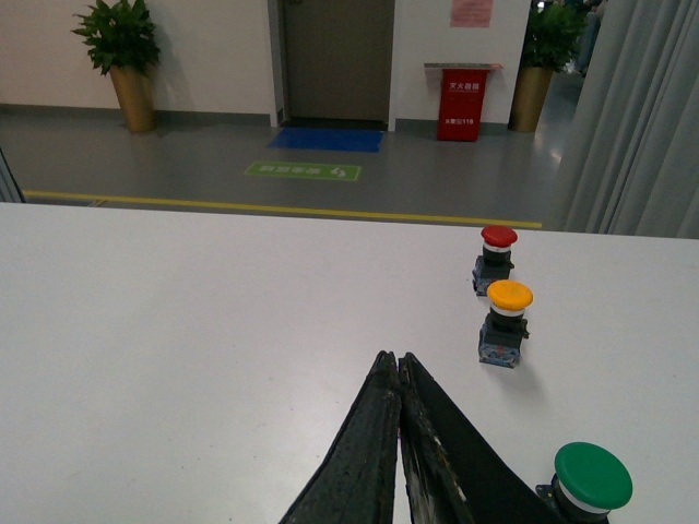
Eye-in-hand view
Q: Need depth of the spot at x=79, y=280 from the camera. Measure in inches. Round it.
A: Estimated at 20 in.
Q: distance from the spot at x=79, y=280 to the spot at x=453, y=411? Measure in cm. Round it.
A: Best guess: 56 cm.
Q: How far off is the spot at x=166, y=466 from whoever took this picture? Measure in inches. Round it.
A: About 12 in from the camera.
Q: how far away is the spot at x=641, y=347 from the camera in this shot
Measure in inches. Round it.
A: Looks like 17 in.
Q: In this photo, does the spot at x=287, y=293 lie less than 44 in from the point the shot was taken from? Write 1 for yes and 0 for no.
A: 1
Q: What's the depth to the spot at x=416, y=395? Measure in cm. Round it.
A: Estimated at 8 cm.
